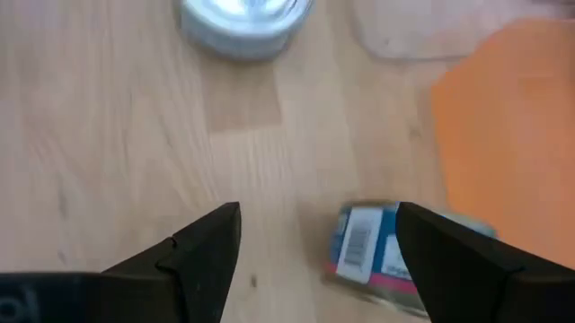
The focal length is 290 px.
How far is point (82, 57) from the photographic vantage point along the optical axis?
16.2 centimetres

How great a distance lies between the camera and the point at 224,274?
8.7 centimetres

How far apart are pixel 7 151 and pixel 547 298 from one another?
21.4cm

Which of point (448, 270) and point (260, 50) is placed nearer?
point (448, 270)

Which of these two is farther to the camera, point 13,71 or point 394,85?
point 394,85

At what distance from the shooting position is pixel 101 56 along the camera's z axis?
16.5 centimetres

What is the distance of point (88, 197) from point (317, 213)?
12.9cm

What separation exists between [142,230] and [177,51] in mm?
107

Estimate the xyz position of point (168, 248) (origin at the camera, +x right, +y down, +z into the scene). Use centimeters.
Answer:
(-2.8, 2.0, 6.8)

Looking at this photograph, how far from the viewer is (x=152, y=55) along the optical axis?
17.2 cm

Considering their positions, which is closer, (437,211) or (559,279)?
(559,279)

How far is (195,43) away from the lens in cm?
18.0

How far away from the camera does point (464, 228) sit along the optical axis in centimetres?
8.1

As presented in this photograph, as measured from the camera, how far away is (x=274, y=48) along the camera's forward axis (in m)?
0.174

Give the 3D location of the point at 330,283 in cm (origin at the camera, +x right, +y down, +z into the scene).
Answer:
(2.5, 7.4, 17.7)

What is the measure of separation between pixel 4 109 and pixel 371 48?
8.86 inches

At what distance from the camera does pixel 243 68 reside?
18.6cm
